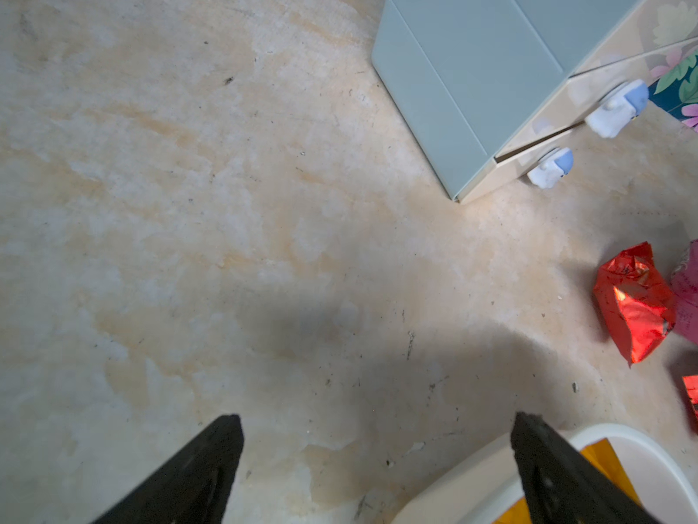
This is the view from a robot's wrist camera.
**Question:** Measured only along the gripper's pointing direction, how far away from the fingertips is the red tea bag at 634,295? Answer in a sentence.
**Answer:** Along where the gripper points, the separation between its tips and the red tea bag at 634,295 is 10.8 centimetres.

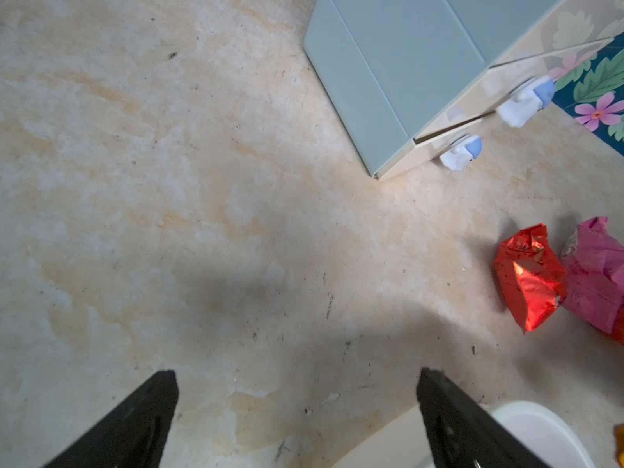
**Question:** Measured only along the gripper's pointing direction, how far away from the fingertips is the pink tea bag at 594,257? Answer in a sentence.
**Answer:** Along where the gripper points, the separation between its tips and the pink tea bag at 594,257 is 13.2 centimetres.

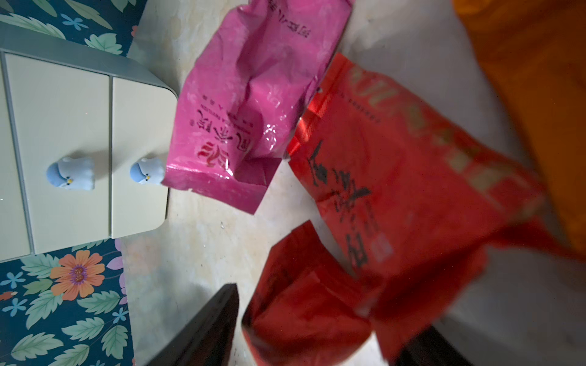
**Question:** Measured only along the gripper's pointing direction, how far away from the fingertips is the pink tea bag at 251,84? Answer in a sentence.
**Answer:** Along where the gripper points, the separation between its tips and the pink tea bag at 251,84 is 3.8 centimetres.

